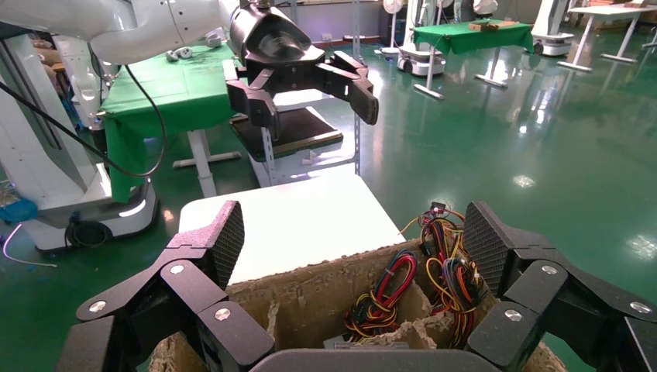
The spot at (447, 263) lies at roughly 15.9 in from the camera.
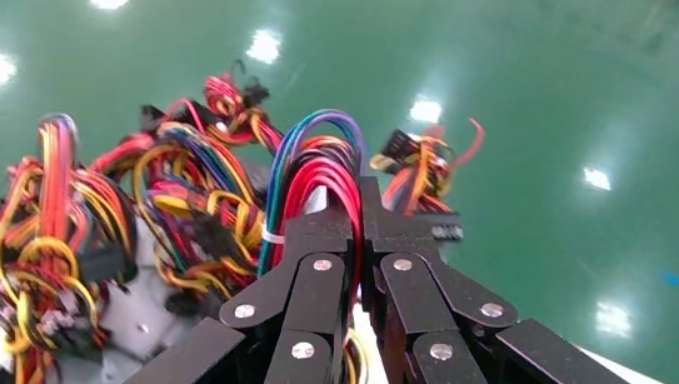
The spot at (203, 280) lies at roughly 11.3 in from the camera.
